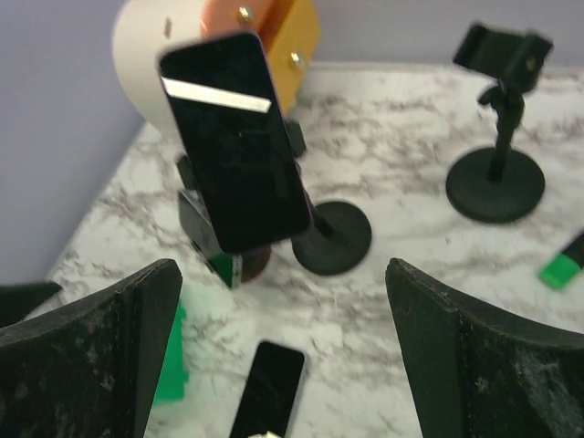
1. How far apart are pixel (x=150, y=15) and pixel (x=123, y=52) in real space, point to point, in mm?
62mm.
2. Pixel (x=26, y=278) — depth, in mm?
679mm.
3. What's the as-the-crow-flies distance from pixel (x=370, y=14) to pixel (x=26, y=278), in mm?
778mm.
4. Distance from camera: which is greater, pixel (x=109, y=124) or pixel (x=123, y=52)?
Pixel (x=109, y=124).
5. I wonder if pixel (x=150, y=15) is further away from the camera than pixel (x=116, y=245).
No.
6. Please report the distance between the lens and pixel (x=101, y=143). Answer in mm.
755mm.
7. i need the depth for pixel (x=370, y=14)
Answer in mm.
552mm.
